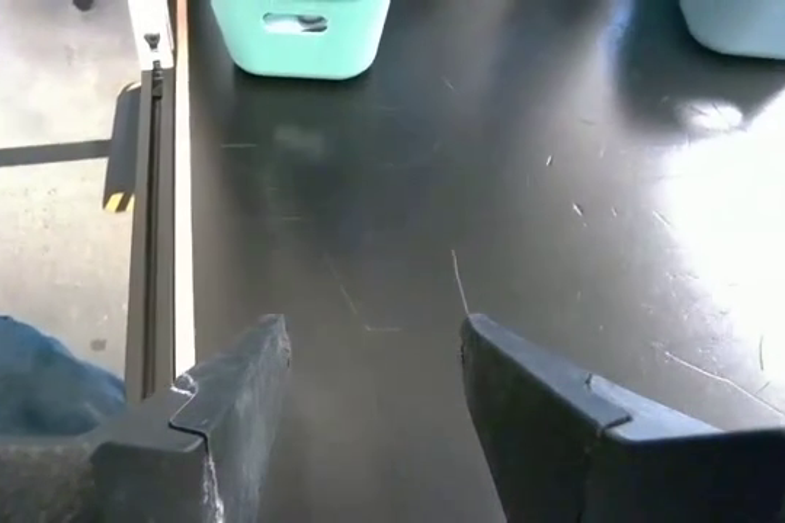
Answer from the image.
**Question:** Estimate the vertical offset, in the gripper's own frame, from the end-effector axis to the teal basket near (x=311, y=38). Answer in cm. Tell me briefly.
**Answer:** Move the gripper 7.8 cm up.

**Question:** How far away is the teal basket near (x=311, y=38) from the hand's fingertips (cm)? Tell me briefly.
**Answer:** Roughly 20.1 cm.

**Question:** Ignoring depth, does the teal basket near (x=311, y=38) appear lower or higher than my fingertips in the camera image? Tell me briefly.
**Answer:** The teal basket near (x=311, y=38) is higher in the camera image.

